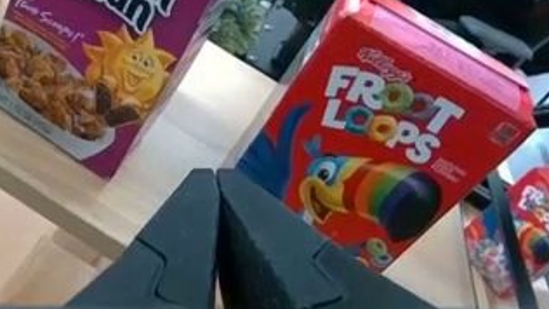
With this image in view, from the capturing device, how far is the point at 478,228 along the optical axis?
14.82 inches

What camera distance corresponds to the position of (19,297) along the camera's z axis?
13.51 inches

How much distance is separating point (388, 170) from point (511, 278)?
140 mm

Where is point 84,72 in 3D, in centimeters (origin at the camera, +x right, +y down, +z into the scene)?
(-7.7, -3.3, 21.7)

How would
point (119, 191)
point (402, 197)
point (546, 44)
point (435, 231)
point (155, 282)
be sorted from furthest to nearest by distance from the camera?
1. point (546, 44)
2. point (435, 231)
3. point (119, 191)
4. point (402, 197)
5. point (155, 282)

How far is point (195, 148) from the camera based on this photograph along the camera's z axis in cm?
29.8

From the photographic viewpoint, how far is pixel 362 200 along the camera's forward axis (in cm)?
22.3

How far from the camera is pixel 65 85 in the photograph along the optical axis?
0.222 meters

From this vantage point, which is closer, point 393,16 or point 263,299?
point 263,299

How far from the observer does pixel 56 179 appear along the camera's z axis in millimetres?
229

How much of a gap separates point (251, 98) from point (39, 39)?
0.563 ft

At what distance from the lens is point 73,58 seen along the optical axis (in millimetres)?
215

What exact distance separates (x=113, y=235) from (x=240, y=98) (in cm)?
15.5

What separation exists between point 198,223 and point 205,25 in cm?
14.6

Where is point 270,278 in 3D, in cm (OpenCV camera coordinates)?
(-0.1, 1.5, 7.2)

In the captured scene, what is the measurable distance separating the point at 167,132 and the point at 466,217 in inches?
8.31

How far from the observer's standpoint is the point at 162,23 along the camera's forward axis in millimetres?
201

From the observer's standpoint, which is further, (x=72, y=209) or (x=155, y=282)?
(x=72, y=209)

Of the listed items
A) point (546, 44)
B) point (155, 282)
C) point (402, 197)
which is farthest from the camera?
point (546, 44)

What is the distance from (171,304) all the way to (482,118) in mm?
162

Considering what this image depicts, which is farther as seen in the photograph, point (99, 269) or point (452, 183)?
point (99, 269)

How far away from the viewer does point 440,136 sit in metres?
0.204

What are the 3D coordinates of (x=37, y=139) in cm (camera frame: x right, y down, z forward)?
(-10.5, -0.6, 23.7)
